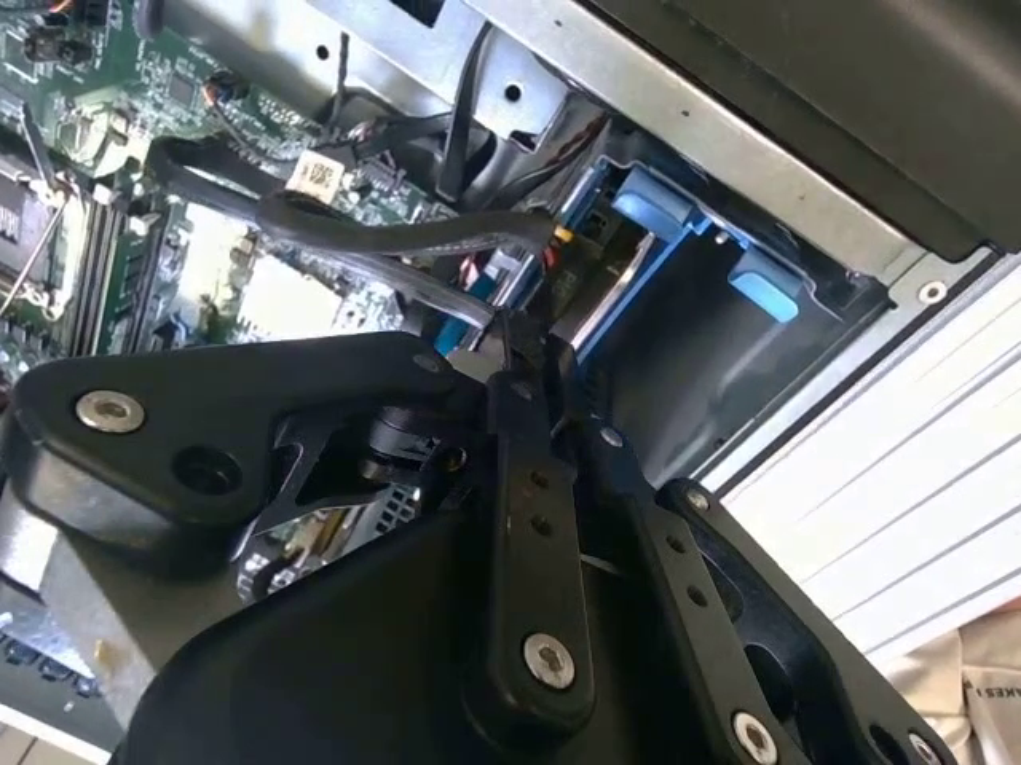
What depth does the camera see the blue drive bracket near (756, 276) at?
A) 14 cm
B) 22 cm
A

